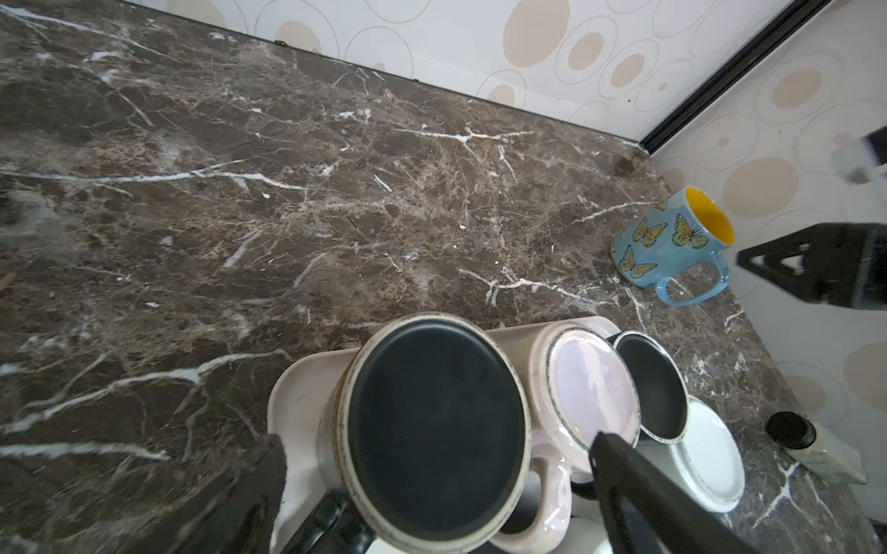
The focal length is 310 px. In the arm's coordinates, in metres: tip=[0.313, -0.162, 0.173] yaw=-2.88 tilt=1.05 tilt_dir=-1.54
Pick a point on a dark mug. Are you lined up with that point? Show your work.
Dark mug: pixel (432, 432)
Spot straight below the gripper: (392, 463)
Error right in the picture ≈ 0.019 m
Error up in the picture ≈ 0.012 m
Picture right, in the arm's axes = (cos(yaw), sin(yaw)) = (cos(-2.88), sin(-2.88)) = (-0.966, -0.259)
Picture up, in the arm's axes = (-sin(yaw), cos(yaw)) = (0.259, -0.966)
Move = error right × picture right + error up × picture up = 0.019 × (-0.966, -0.259) + 0.012 × (0.259, -0.966) = (-0.015, -0.017) m
Goal = tip + move = (0.313, -0.162) + (-0.015, -0.017) = (0.298, -0.179) m
Distance to move = √((-0.015)² + (-0.017)²) = 0.023 m
Lined up (within 0.02 m)? 0.023 ≥ 0.02, so no
